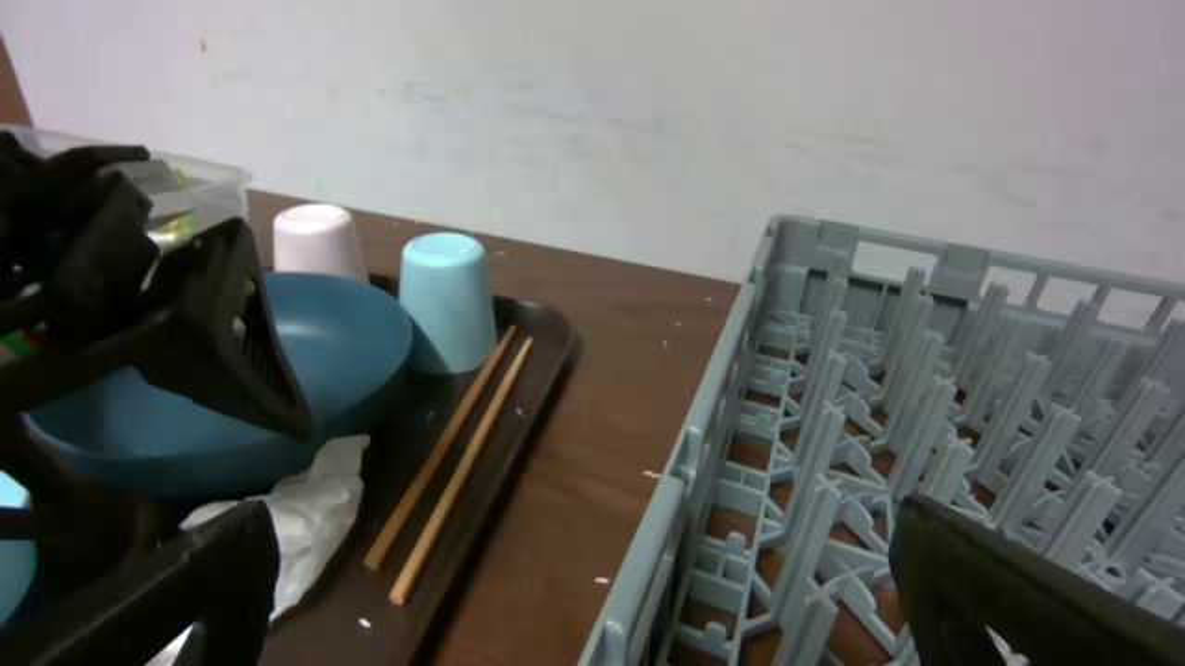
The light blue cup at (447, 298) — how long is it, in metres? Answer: 0.100
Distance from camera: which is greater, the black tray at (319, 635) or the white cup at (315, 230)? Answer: white cup
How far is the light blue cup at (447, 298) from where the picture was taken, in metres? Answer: 0.407
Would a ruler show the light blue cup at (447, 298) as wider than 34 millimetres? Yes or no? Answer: Yes
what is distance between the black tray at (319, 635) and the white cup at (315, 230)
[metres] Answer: 0.288
